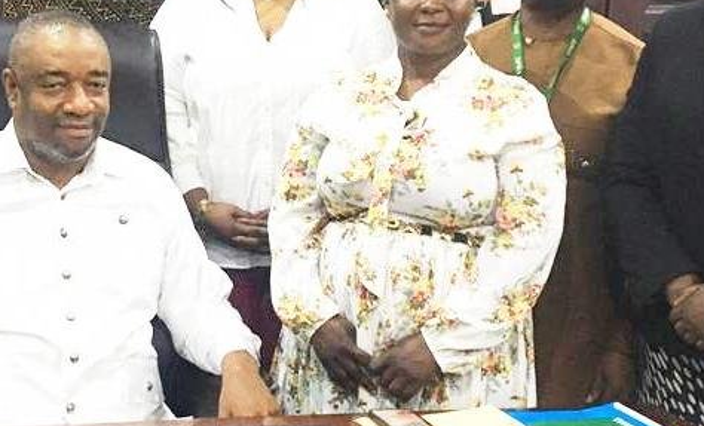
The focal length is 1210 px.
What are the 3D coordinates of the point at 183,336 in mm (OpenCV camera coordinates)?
(-311, 227, 2233)

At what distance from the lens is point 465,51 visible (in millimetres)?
2222

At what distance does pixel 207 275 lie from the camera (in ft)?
7.52

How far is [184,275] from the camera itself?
2.27 metres

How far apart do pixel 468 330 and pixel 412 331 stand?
0.10 meters

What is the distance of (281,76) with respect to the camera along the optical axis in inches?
103

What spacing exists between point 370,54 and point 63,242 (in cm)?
87

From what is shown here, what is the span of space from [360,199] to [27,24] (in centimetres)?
68

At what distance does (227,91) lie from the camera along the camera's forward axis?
262 cm

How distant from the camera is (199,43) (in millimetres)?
2666

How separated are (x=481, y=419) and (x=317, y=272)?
1.80 feet

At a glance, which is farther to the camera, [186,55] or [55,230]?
[186,55]

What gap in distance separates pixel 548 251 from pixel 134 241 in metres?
0.74

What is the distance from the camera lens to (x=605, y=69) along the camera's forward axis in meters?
2.59

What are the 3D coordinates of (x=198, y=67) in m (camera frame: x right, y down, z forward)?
(-0.34, -0.32, 2.65)

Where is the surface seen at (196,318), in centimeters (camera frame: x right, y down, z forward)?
(-29, 19, 223)

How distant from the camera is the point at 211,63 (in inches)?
104

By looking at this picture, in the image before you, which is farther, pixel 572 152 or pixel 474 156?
pixel 572 152

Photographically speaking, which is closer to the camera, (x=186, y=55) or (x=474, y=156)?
(x=474, y=156)

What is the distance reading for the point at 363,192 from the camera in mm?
2141

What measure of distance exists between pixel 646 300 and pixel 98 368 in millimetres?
1028
